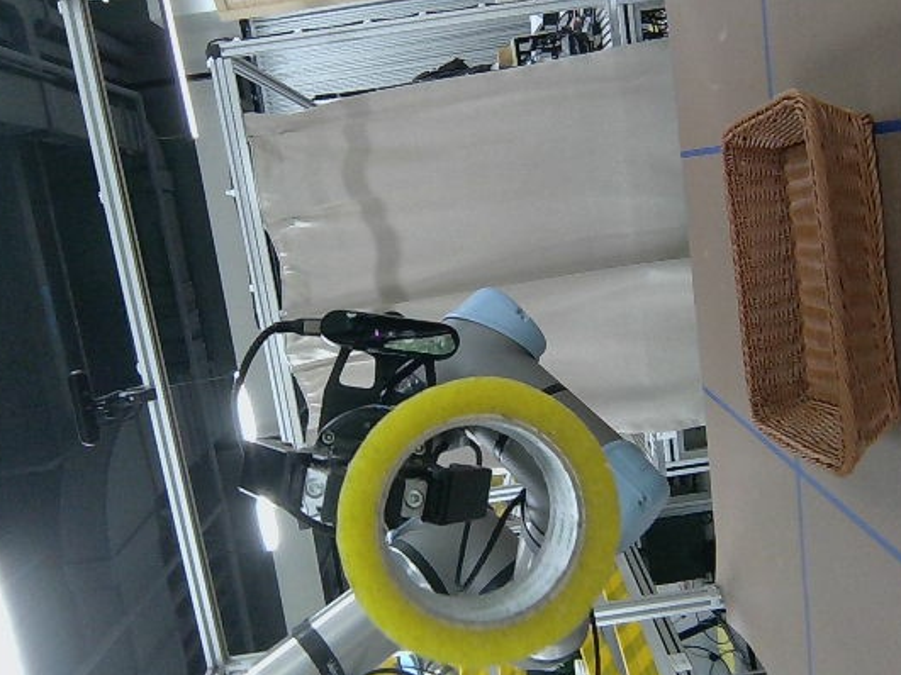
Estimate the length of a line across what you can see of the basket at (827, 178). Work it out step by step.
Physical span ≈ 33.5 cm
Edges: (792, 91), (830, 468)
Span in the image = √((830 - 792)² + (468 - 91)²) = 379 px
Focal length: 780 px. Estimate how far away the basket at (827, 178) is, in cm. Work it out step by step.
Distance = focal length · physical span / span in the image = 780 · 33.5 / 379 = 68.9 cm
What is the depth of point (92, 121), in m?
1.21
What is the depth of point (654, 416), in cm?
191.9
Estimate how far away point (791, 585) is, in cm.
103.4
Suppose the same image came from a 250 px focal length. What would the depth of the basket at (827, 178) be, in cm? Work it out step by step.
Distance = focal length · physical span / span in the image = 250 · 33.5 / 379 = 22.1 cm
